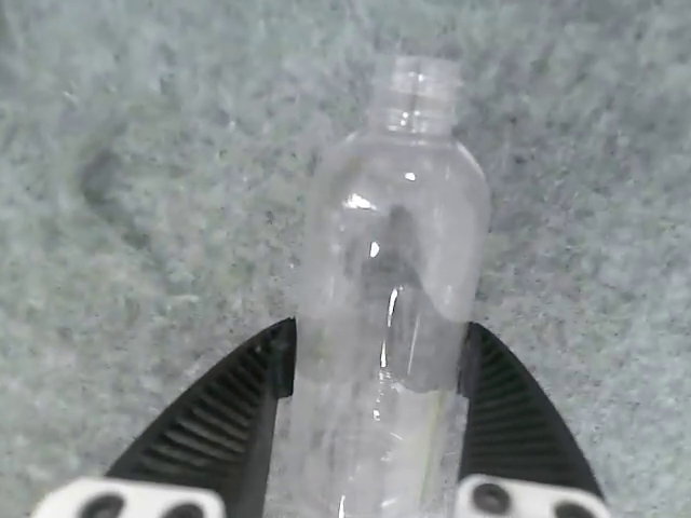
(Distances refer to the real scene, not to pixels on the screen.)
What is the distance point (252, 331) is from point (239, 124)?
59 mm

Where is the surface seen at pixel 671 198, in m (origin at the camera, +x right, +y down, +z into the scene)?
(0.087, -0.017, 0.134)

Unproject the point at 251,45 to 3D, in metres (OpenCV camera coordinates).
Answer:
(-0.025, -0.052, 0.117)

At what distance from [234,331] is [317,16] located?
8.7cm

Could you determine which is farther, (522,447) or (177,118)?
(177,118)

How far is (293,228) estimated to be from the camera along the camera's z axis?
132 mm

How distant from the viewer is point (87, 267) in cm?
13.4

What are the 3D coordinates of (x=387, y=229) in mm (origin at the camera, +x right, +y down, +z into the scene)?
(8, -8, 125)

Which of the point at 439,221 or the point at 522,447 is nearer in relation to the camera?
the point at 522,447

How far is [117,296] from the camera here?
137mm

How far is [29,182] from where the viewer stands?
12.7 cm

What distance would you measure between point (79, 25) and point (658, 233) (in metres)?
0.160

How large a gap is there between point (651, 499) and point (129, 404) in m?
0.178

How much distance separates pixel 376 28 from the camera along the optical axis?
0.117 meters

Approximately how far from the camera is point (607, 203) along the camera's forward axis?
0.134m

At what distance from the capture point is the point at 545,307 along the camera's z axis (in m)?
0.144

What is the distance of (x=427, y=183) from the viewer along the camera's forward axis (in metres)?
0.122

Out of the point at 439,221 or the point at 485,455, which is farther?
the point at 439,221

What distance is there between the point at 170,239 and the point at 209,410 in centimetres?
5.5

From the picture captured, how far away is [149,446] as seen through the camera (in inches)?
3.37

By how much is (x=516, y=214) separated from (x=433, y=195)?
2.7cm
